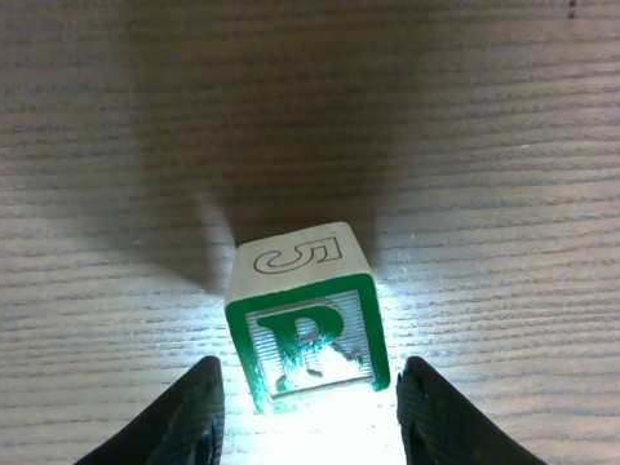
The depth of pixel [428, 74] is 0.10 metres.
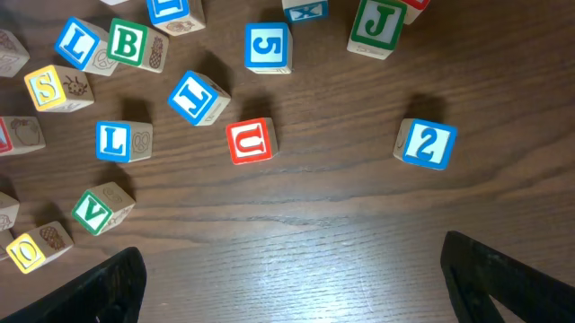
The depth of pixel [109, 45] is 0.22 metres.
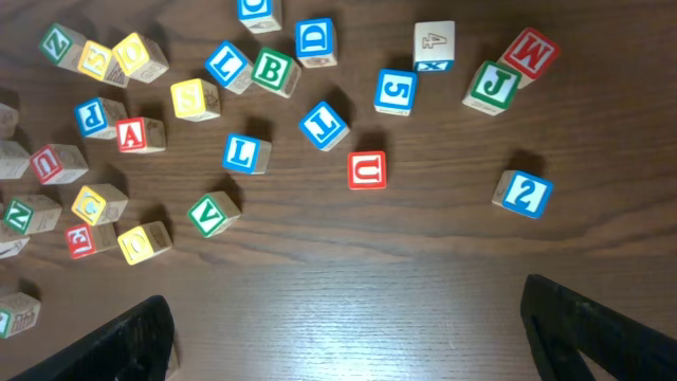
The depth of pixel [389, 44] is 0.30 metres.
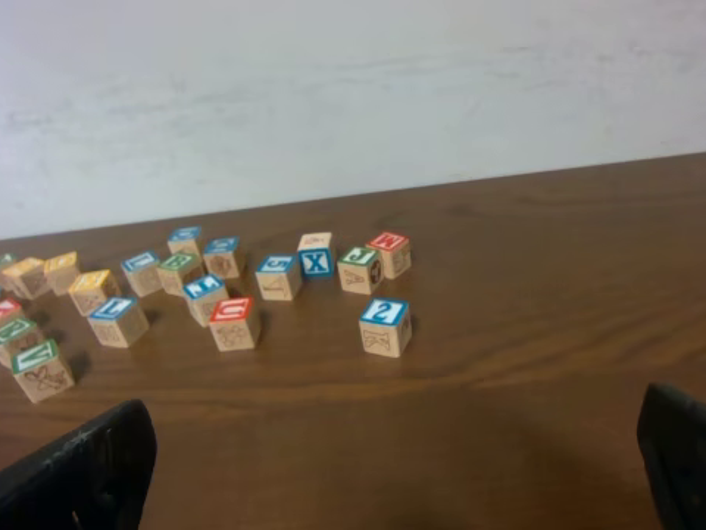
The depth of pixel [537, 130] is 0.57 metres.
